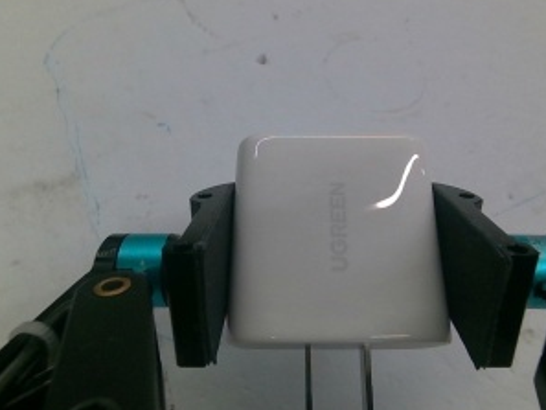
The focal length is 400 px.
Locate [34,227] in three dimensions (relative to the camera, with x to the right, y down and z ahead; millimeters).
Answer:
(-87, 8, 149)

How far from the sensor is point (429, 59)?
19.6cm

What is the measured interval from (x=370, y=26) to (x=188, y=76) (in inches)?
3.88

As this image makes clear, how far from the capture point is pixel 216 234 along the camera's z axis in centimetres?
8.5

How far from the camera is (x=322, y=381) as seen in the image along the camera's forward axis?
4.84 inches

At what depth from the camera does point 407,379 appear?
0.123 m

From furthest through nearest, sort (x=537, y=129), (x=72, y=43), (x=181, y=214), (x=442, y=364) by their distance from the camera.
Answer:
1. (x=72, y=43)
2. (x=537, y=129)
3. (x=181, y=214)
4. (x=442, y=364)

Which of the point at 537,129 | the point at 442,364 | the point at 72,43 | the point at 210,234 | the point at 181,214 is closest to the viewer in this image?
the point at 210,234

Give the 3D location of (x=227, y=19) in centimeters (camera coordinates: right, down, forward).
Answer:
(-2.3, -9.6, 20.8)

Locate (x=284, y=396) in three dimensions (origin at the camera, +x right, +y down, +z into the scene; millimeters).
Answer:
(3, 59, 121)

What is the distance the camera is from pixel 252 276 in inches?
3.52

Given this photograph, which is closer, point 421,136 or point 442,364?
point 442,364

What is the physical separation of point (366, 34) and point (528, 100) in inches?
3.37

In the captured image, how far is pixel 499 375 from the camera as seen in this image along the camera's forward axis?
123 millimetres

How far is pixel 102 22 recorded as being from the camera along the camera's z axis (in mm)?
205

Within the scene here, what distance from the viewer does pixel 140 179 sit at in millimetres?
159

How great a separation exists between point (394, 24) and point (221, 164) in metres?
0.125

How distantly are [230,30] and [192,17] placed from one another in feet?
0.073

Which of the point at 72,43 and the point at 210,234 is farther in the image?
the point at 72,43

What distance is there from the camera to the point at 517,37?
0.675ft

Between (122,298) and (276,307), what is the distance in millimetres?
32

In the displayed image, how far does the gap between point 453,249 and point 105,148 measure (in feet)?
0.455
